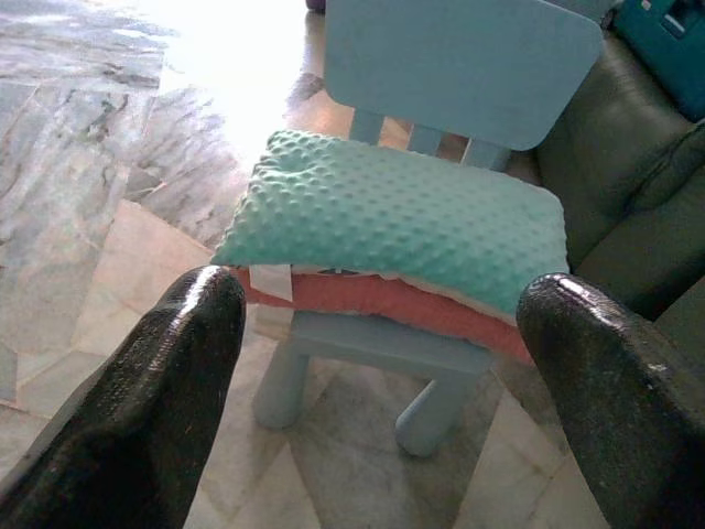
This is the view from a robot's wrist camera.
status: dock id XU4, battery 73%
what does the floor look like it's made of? it looks like polished marble or stone tiles.
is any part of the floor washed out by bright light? yes, near the top left
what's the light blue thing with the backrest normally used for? sitting on
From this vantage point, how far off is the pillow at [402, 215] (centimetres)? 52.5
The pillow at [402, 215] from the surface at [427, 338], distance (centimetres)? 19.5
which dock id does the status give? XU4
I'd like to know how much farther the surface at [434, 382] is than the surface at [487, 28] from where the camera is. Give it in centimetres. 10.0
